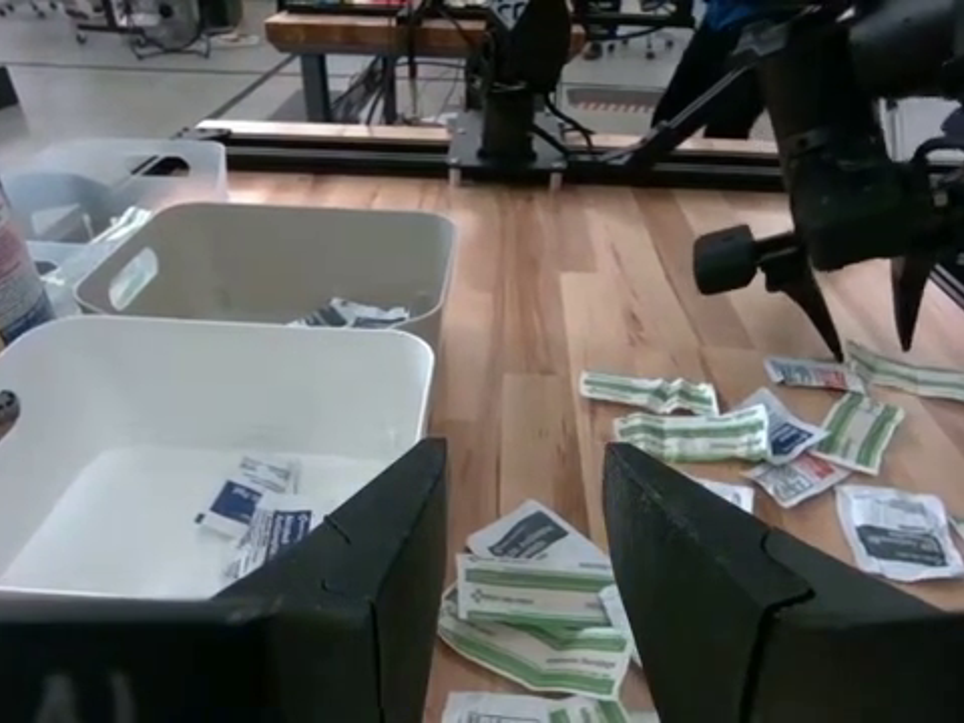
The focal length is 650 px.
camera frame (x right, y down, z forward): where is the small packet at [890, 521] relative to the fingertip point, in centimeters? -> (19.5, 5.8, 21.1)
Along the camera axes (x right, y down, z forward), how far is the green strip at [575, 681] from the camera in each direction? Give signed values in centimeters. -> (3.7, 12.0, 24.7)
